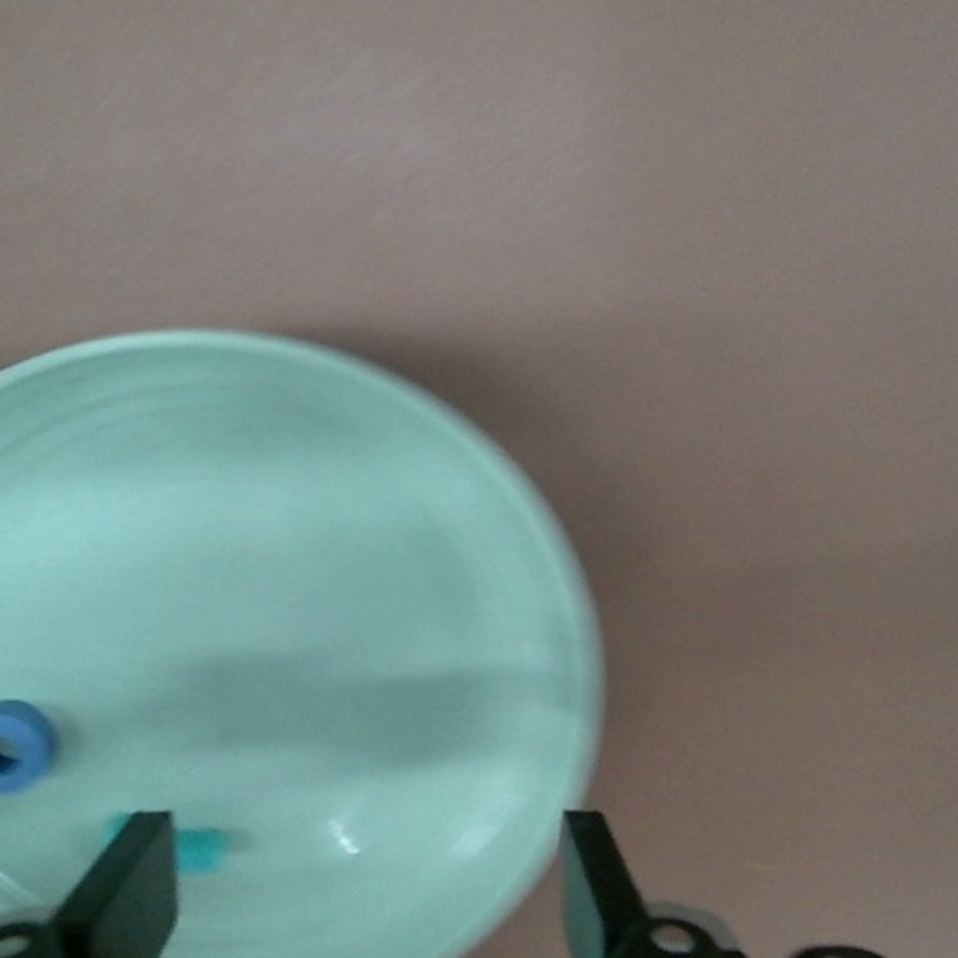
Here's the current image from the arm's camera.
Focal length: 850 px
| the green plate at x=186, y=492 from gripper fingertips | 4 inches |
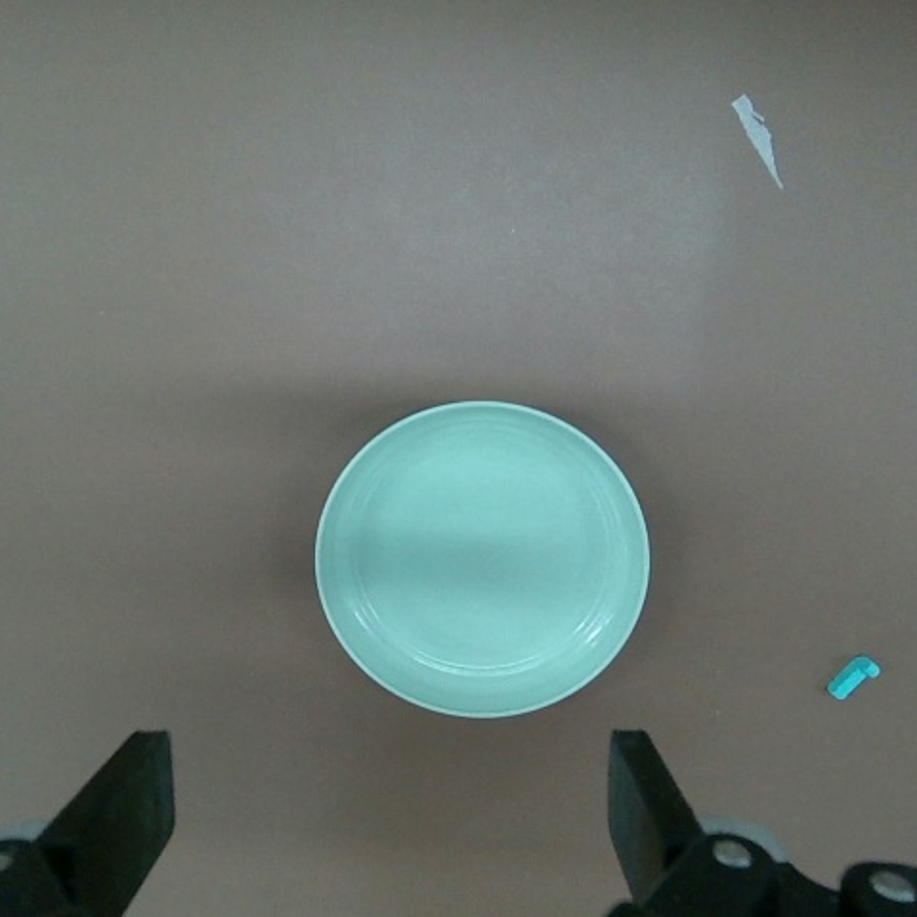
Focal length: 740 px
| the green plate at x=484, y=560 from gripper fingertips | 12 inches |
